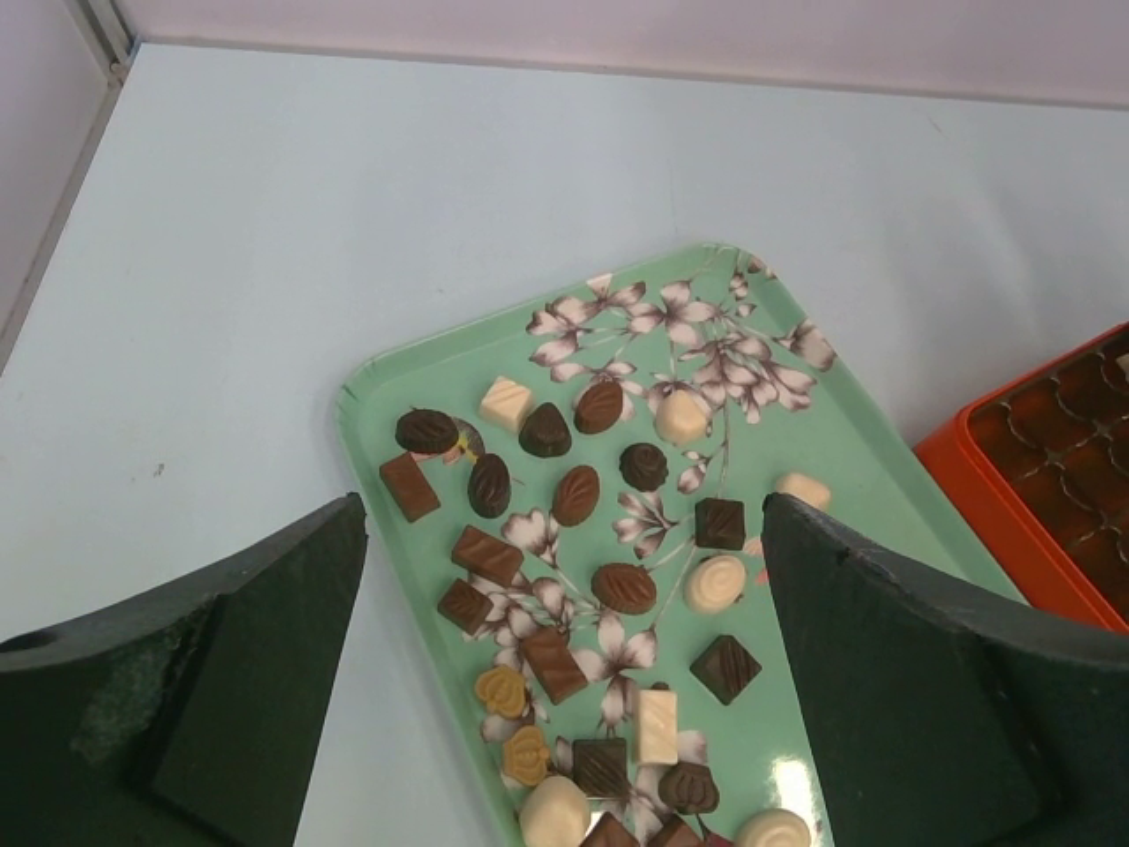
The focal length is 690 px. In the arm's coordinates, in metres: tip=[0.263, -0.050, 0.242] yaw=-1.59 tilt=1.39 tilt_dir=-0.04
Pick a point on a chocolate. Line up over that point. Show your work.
Chocolate: at (401, 475)
Spot straight below the gripper: (531, 679)
Offset right in the image ≈ -0.074 m
Offset up in the image ≈ 0.107 m
Image right, in the arm's axes = (cos(yaw), sin(yaw)) = (cos(-1.59), sin(-1.59)) = (-0.019, -1.000)
Image up, in the arm's axes = (-sin(yaw), cos(yaw)) = (1.000, -0.019)
Move = offset right · image right + offset up · image up = -0.074 · (-0.019, -1.000) + 0.107 · (1.000, -0.019) = (0.108, 0.072) m
Target = tip + move = (0.263, -0.050) + (0.108, 0.072) = (0.371, 0.022) m
Distance to move = √(0.108² + 0.072²) = 0.130 m
Lined up before moving (within 0.02 m)? 0.130 ≥ 0.02, so no
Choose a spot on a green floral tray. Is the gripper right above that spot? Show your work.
Green floral tray: at (699, 318)
Spot straight below the gripper: (531, 679)
Offset right in the image ≈ 0.111 m
Offset up in the image ≈ 0.235 m
Image right, in the arm's axes = (cos(yaw), sin(yaw)) = (cos(-1.59), sin(-1.59)) = (-0.019, -1.000)
Image up, in the arm's axes = (-sin(yaw), cos(yaw)) = (1.000, -0.019)
Move = offset right · image right + offset up · image up = 0.111 · (-0.019, -1.000) + 0.235 · (1.000, -0.019) = (0.233, -0.115) m
Target = tip + move = (0.263, -0.050) + (0.233, -0.115) = (0.496, -0.165) m
Distance to move = √(0.233² + (-0.115)²) = 0.260 m
Lined up (within 0.02 m)? 0.260 ≥ 0.02, so no
